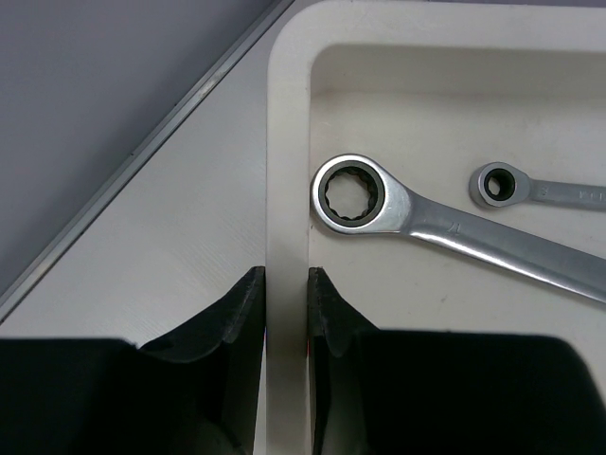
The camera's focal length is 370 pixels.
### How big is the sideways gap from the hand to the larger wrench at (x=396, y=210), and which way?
right 4.3 cm

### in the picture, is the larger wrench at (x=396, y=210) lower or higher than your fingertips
higher

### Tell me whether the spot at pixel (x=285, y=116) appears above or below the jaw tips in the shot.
above

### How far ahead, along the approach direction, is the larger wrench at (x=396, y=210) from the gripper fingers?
~1.6 cm

